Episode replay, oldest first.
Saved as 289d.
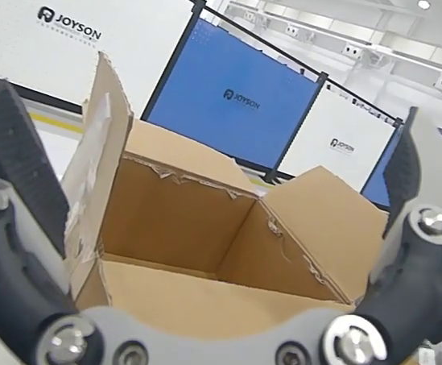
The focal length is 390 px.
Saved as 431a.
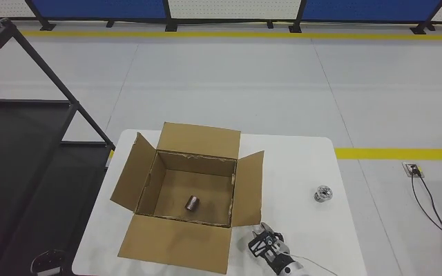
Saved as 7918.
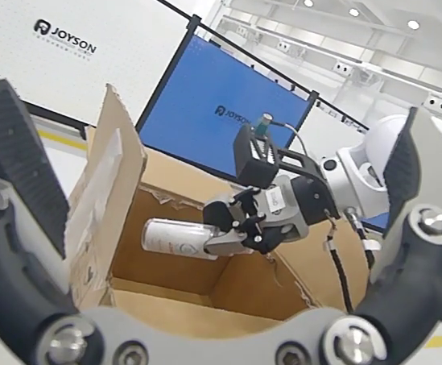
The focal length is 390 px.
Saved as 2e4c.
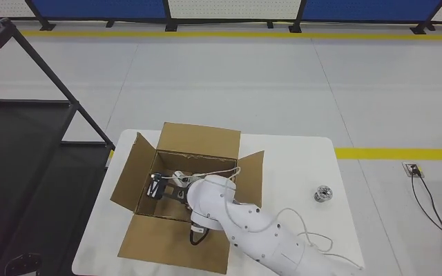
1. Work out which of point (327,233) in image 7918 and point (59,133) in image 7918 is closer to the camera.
point (327,233) in image 7918
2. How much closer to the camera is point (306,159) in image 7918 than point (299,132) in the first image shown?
3.27 m
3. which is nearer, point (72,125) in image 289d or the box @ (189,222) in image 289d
the box @ (189,222) in image 289d
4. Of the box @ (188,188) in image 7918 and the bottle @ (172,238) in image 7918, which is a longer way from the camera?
the box
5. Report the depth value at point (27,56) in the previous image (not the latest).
2.25 m
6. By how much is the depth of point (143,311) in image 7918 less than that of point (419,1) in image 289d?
6.88 m
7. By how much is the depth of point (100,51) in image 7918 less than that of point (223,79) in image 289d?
0.55 m
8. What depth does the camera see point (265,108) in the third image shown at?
3.36 m
